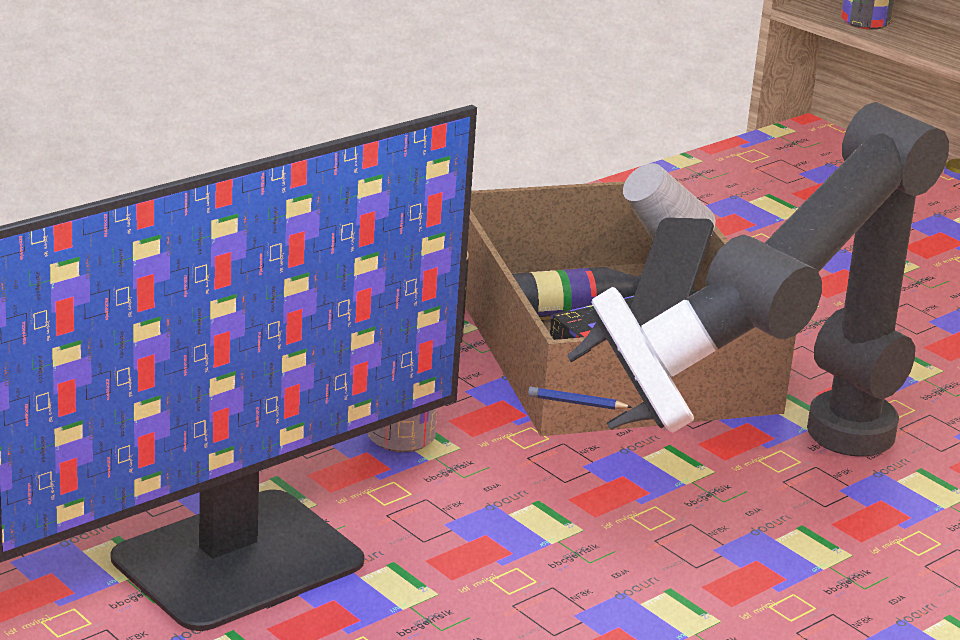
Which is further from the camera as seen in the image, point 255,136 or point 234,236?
point 255,136

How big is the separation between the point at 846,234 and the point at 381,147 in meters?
0.487

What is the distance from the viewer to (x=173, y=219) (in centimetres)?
207.3

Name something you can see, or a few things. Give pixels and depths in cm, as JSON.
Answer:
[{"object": "phone", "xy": [671, 266], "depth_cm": 267.2}]

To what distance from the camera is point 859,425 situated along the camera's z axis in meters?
2.572

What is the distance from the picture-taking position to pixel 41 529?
212.3 cm

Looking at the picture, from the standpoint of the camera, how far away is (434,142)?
88.43 inches

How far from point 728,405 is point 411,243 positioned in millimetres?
525

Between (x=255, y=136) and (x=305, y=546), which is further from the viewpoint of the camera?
(x=255, y=136)

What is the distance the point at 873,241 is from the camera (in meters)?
2.473

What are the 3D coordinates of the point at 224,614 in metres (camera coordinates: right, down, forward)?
(-0.250, 0.288, 2.217)

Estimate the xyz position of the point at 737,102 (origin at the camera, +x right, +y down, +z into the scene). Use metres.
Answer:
(0.652, -0.550, 5.740)

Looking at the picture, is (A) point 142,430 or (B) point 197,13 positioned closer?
(A) point 142,430

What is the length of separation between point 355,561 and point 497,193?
0.699 metres

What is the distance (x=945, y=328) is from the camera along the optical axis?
2872mm

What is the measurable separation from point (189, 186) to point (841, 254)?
1228 millimetres

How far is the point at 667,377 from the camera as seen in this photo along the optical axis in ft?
7.277

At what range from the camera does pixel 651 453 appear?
2556 millimetres
